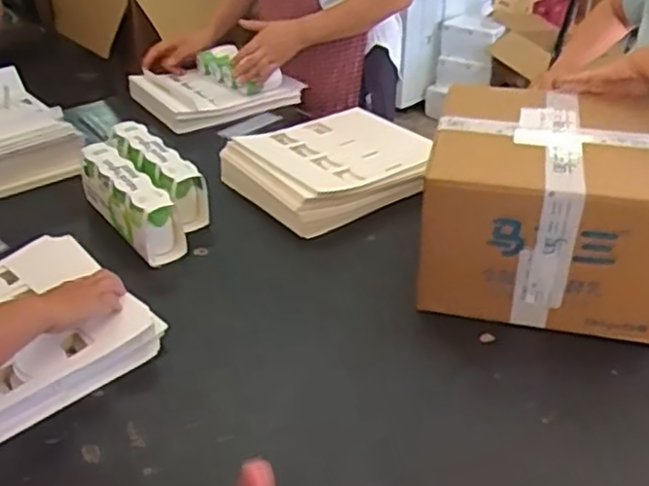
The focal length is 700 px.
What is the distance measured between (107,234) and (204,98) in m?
0.465

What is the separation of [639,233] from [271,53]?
0.964 metres

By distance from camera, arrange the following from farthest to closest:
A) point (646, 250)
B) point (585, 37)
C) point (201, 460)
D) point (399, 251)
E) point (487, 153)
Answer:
point (585, 37) > point (399, 251) > point (487, 153) > point (646, 250) > point (201, 460)

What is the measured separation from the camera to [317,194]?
1127mm

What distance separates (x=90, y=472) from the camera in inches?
29.54

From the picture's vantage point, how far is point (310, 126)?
1369mm

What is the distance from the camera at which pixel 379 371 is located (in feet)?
2.971

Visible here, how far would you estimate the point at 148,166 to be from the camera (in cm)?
114.7

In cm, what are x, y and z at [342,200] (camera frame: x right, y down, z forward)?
(3.0, -6.9, 115.1)

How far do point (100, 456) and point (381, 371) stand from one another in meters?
0.355

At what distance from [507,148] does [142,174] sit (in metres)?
0.557

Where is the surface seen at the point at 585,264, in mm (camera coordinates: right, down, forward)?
(320, 27, 877)

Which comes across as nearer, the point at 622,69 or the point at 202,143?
the point at 622,69

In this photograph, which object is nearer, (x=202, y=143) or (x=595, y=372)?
(x=595, y=372)

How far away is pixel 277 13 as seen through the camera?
1.631 metres

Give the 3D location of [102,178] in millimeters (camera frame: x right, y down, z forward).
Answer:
(-358, -104, 1123)

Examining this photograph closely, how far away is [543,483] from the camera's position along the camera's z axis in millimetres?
755

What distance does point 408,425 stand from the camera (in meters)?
0.841

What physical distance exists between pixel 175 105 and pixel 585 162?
2.921 feet

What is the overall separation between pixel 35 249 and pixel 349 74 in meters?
0.838

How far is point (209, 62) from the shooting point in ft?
5.368

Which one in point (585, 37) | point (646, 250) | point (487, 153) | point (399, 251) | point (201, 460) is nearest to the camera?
point (201, 460)

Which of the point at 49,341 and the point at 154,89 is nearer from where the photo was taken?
the point at 49,341
